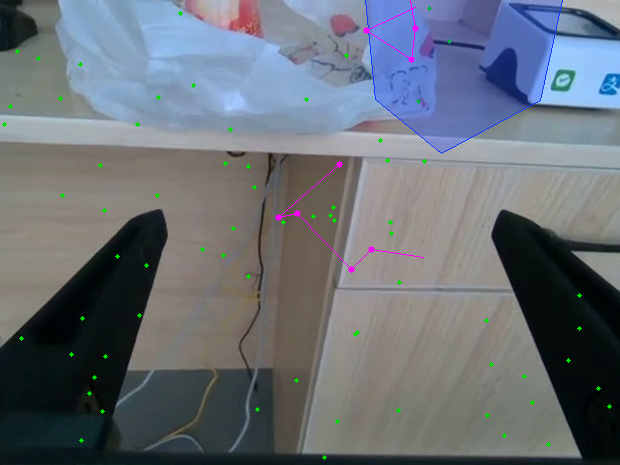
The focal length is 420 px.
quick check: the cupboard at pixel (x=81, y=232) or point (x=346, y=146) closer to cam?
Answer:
point (x=346, y=146)
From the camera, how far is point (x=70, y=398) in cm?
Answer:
7.1
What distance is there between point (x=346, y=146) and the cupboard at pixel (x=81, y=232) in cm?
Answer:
76.2
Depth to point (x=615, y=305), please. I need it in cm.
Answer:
9.2
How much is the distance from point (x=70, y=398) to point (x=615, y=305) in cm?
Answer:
11.1
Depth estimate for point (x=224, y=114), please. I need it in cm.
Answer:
22.1
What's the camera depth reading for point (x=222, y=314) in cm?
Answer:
103.8
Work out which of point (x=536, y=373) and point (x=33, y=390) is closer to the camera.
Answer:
point (x=33, y=390)
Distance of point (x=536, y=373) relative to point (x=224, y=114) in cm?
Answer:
48.4
